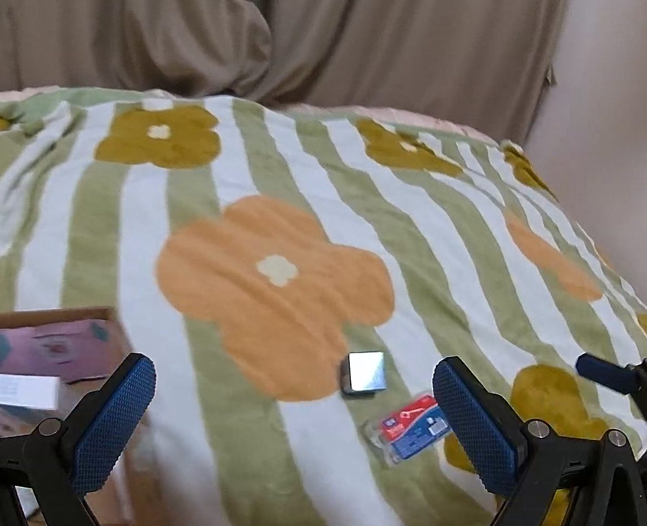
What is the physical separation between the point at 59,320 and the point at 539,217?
91.0 cm

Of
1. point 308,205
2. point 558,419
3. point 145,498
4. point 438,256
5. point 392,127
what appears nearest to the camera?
point 145,498

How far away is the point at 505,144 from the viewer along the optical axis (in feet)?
3.18

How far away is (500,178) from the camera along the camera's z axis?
2.880 ft

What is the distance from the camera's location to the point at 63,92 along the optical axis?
0.52 metres

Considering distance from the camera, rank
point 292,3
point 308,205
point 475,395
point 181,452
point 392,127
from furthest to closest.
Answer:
point 392,127 > point 292,3 > point 308,205 > point 181,452 > point 475,395

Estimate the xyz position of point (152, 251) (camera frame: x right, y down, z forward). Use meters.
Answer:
(-0.205, -0.014, 0.361)

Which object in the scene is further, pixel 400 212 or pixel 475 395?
pixel 400 212

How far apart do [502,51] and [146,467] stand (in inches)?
56.61

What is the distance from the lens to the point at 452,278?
1.443 feet

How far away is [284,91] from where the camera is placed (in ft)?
2.74

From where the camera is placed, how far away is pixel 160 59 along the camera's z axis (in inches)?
25.60

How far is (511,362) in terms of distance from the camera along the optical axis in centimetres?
37.3

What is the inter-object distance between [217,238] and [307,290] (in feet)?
0.43

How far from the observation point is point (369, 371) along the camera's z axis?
29.7 cm

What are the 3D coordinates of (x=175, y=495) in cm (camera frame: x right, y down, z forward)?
(-11.2, 18.5, 19.3)

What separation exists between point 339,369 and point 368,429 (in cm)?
6.9

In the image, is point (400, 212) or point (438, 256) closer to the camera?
point (438, 256)

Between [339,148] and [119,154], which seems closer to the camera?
[119,154]

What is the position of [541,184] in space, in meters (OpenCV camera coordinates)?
(0.723, -0.253, 0.893)

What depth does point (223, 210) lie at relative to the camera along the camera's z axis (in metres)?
0.43

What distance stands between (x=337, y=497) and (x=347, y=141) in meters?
0.68

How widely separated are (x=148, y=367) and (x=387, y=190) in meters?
0.52
